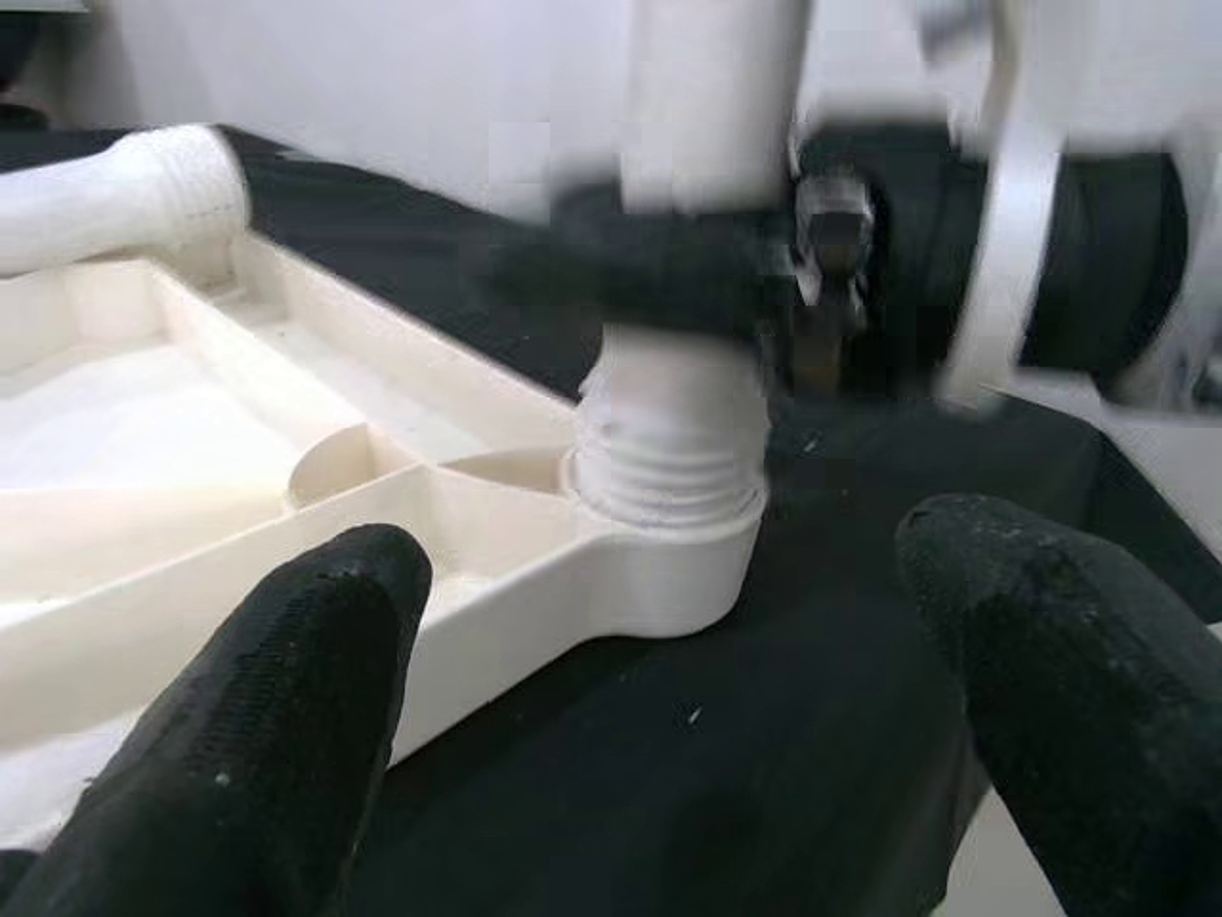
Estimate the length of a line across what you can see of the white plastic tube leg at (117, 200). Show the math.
True size ≈ 4.4 cm
Edge pixels: (109, 149), (126, 247)
Size in the image = √((126 − 109)² + (247 − 149)²) = 99 px
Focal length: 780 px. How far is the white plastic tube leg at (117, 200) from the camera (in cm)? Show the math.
Distance = focal length × true size / size in the image = 780 × 4.4 / 99 = 34.7 cm
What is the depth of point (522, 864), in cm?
17.4
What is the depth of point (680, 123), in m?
0.15
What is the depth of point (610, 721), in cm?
20.7
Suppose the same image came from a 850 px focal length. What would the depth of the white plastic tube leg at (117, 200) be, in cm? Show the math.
Distance = focal length × true size / size in the image = 850 × 4.4 / 99 = 37.8 cm
